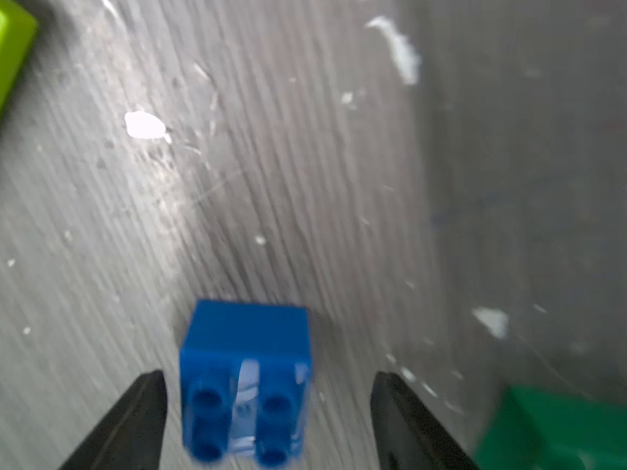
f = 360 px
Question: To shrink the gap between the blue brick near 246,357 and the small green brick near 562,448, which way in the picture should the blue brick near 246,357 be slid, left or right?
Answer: right

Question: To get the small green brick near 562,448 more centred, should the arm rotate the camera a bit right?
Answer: yes

